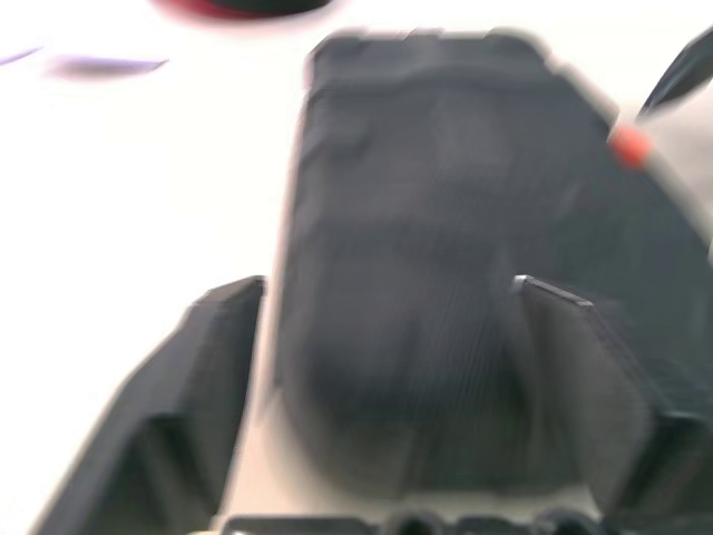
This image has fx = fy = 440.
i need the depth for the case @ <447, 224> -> Somewhere near 13.4 centimeters.
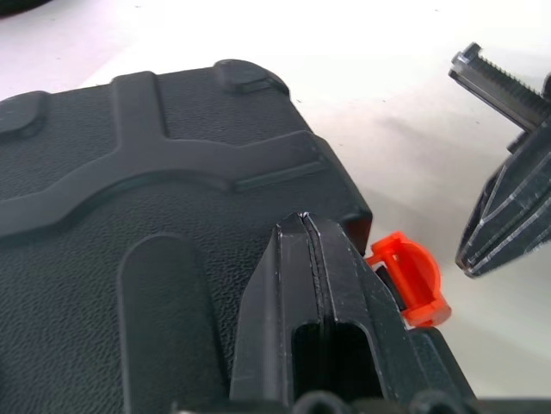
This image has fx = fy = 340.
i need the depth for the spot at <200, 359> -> Somewhere near 7.6 centimeters.
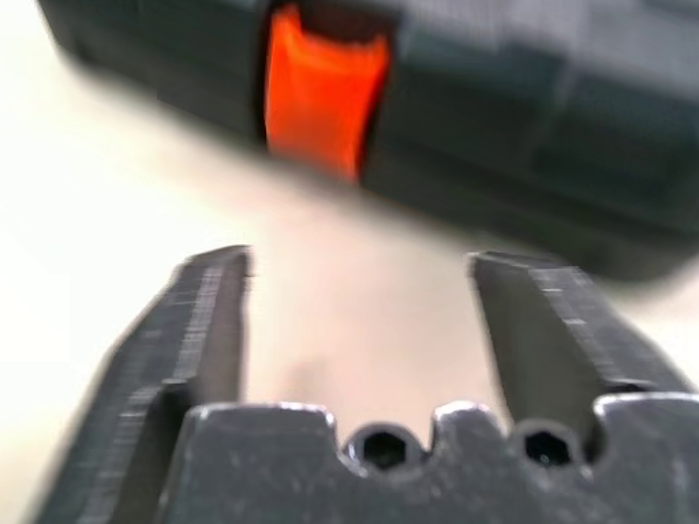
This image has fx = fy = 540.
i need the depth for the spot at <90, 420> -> Somewhere near 6.0 centimeters.
